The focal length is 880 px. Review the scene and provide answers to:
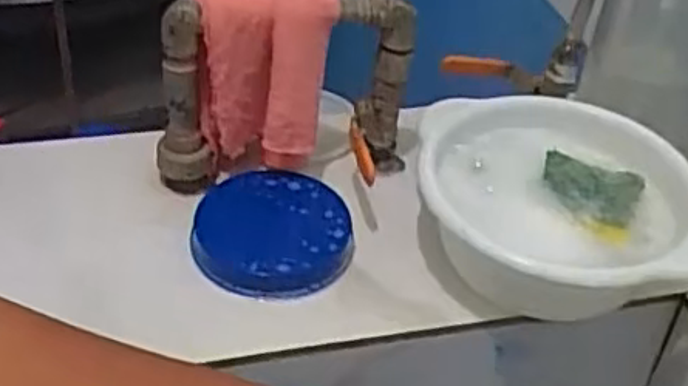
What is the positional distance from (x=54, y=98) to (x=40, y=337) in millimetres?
1479

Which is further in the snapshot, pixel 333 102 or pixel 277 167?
pixel 333 102

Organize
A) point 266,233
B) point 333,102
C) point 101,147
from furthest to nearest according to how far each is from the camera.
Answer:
point 333,102, point 101,147, point 266,233

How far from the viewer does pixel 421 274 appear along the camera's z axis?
68.1cm

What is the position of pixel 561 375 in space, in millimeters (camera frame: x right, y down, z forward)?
(201, 169, 828)

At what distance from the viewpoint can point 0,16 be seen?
5.374ft

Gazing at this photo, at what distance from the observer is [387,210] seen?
0.712 m

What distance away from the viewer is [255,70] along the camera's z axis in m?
0.649

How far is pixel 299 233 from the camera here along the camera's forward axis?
26.18 inches

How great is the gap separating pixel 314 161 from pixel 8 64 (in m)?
1.123

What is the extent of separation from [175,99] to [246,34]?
3.20 inches

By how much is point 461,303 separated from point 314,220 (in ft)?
0.415

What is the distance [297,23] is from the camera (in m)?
0.656

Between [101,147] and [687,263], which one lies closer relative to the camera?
[687,263]

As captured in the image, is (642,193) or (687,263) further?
(642,193)

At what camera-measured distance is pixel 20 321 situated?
28.9 centimetres

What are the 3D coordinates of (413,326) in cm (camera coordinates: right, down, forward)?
(4.9, 9.5, 63.2)

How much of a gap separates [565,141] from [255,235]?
0.255 meters

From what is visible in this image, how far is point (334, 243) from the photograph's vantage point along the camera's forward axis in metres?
0.660

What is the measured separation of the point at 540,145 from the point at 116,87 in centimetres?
145.5

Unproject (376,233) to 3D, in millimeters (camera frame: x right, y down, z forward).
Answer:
(25, 32, 695)

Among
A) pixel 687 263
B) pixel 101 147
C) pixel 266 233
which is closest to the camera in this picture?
pixel 687 263

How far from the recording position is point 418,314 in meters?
0.645
